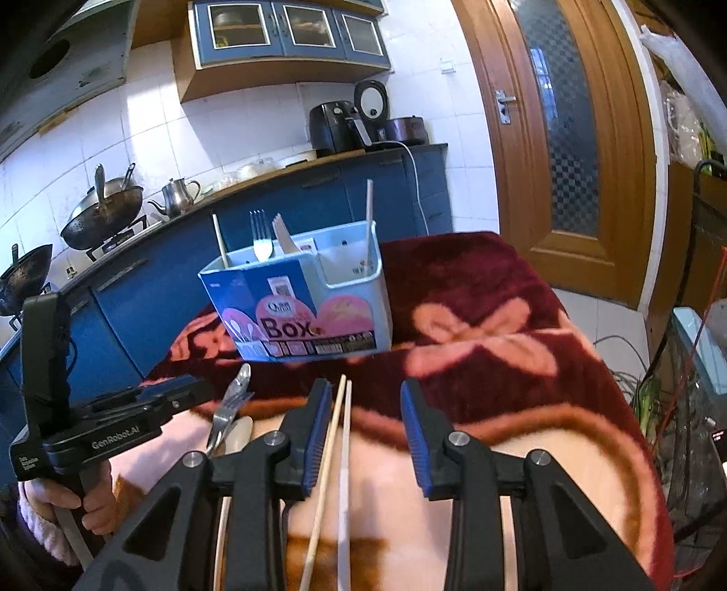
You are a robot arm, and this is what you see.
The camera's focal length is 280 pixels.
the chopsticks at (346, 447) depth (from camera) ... 187mm
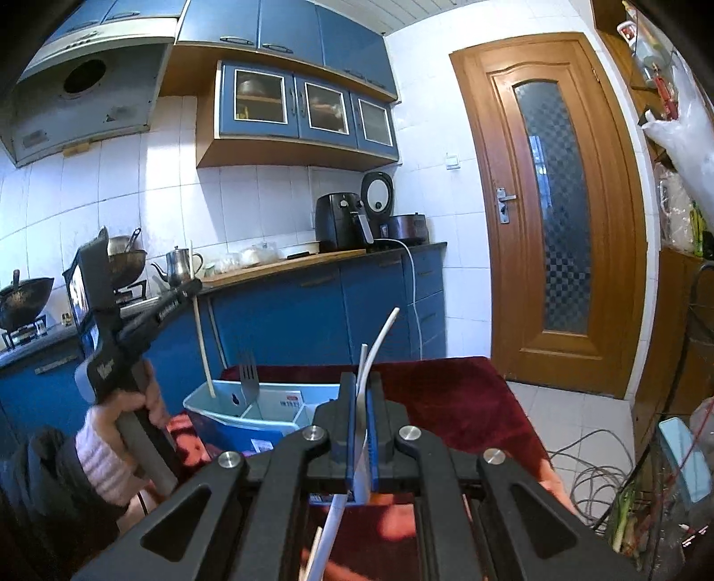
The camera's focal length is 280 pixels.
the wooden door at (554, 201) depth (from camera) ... 966mm
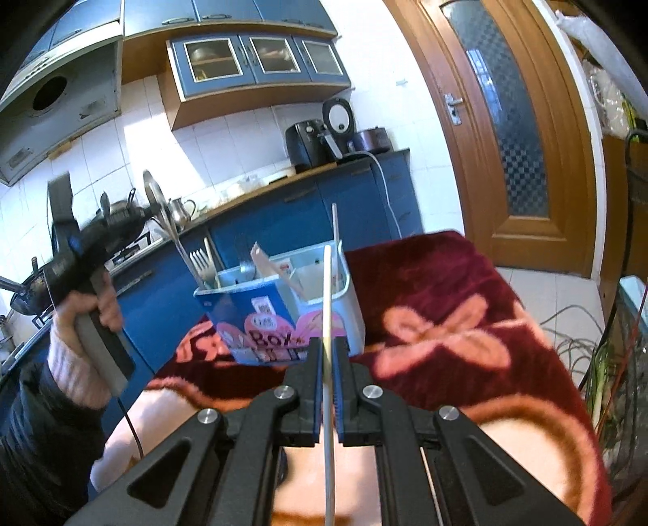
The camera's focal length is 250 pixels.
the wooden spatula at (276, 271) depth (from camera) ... 234mm
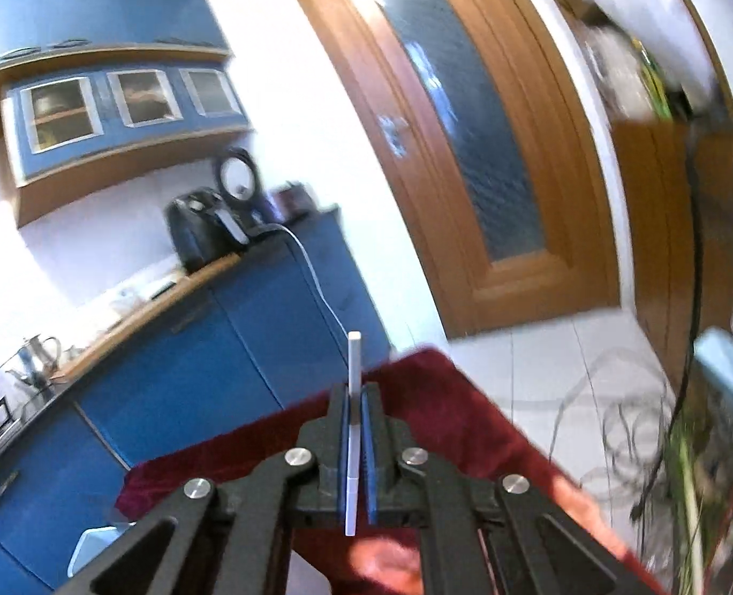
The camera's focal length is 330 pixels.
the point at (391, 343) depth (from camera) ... 1673mm
